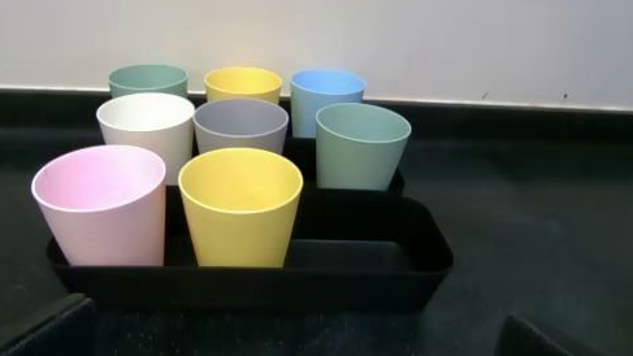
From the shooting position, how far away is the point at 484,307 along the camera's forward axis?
0.305 metres

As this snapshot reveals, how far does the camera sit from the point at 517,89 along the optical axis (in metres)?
0.526

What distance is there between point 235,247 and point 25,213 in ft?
0.717

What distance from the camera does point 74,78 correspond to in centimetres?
44.3

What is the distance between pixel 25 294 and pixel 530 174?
1.627ft

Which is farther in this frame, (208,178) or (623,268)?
(623,268)

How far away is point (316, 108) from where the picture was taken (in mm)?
400

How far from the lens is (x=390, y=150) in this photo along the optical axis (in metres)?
0.325

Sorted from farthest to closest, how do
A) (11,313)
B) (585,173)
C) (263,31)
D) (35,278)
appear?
(585,173), (263,31), (35,278), (11,313)

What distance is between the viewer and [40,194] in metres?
0.227

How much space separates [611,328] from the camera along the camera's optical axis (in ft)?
0.996

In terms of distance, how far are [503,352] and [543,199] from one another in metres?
0.404

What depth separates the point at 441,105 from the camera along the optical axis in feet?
1.672

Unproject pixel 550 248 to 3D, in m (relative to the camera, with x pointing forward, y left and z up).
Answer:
(0.374, -0.198, -0.061)

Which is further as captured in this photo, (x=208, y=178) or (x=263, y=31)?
(x=263, y=31)

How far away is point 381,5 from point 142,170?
12.19 inches

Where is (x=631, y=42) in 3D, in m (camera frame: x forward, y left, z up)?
(0.521, -0.355, 0.153)

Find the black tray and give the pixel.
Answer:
(381, 263)
